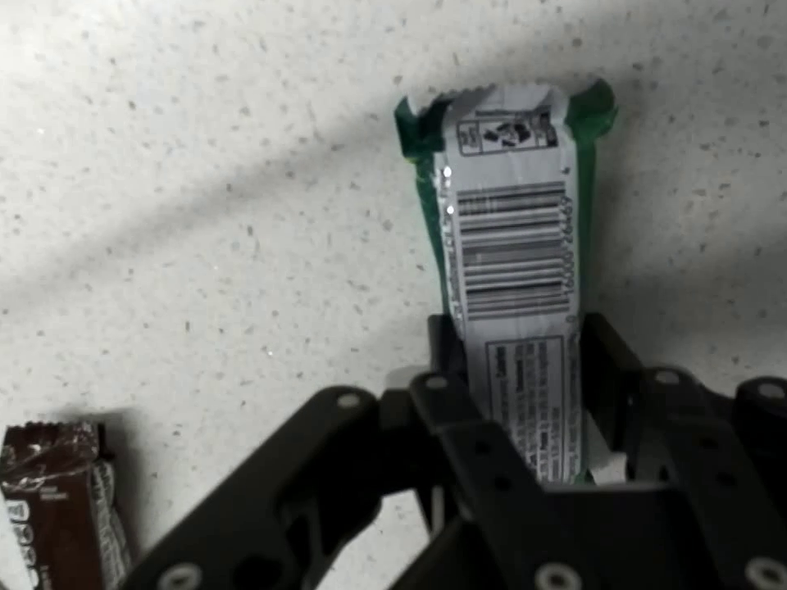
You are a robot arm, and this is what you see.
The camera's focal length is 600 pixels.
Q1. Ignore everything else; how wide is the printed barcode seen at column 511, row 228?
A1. Looks like 26mm.

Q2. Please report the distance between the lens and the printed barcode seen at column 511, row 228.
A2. Estimated at 144mm.

